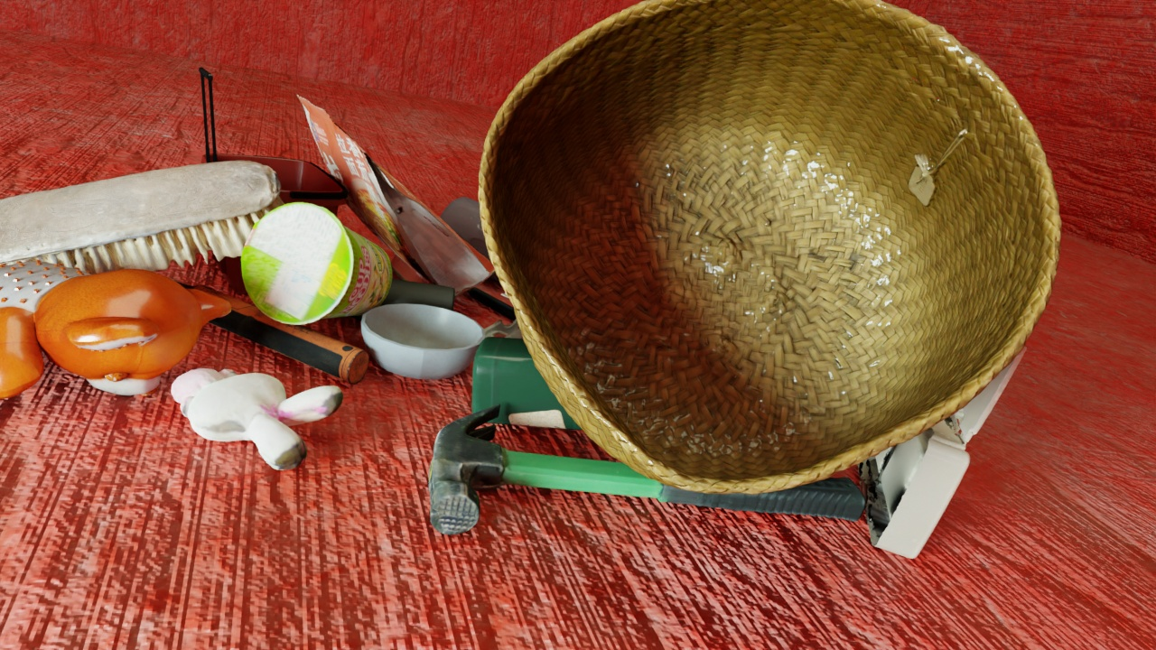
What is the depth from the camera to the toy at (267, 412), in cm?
57.0
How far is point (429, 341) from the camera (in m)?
0.703
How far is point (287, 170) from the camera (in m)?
0.765
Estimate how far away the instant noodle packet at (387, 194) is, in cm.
84.5
